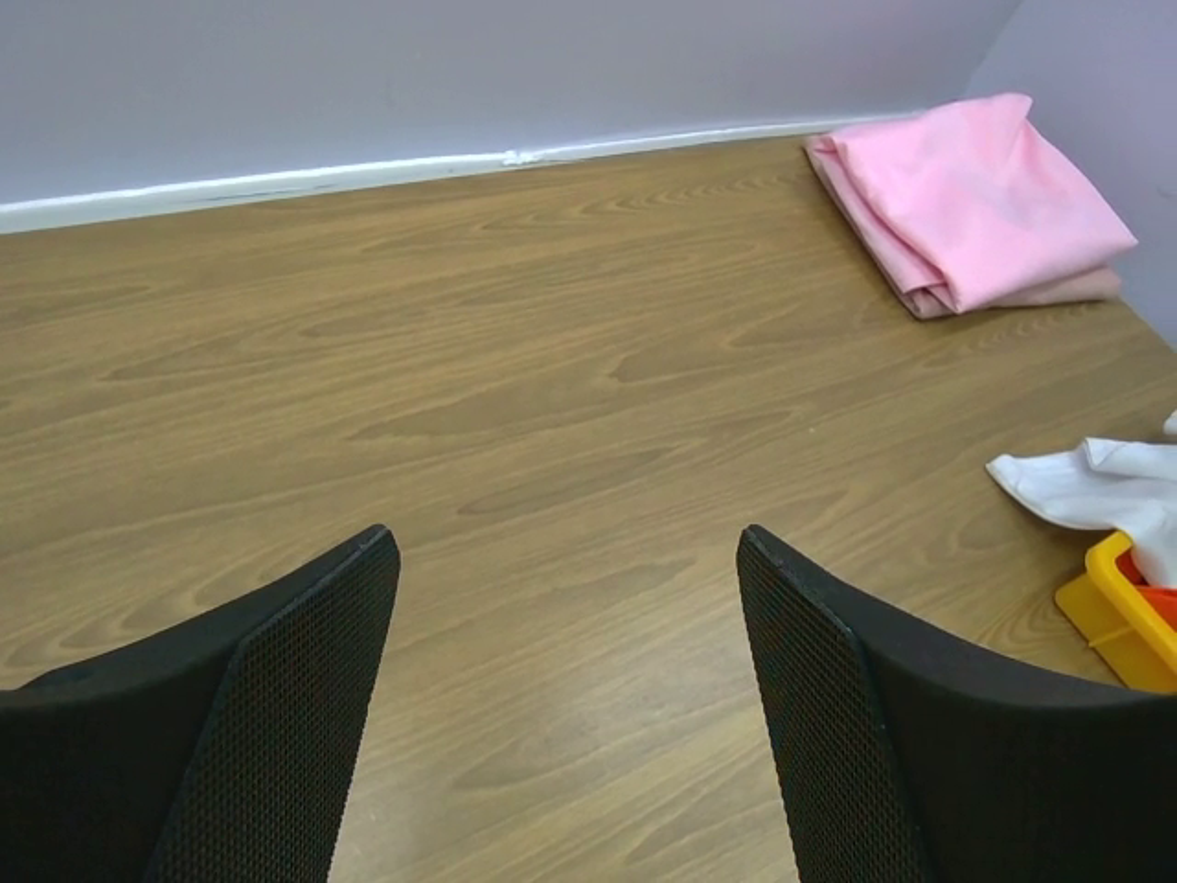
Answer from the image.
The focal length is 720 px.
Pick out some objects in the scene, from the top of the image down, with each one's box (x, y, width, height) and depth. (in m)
pink folded cloth: [806, 94, 331, 224], 0.642 m
white cloth: [988, 438, 189, 149], 0.505 m
yellow plastic bin: [1056, 532, 121, 162], 0.459 m

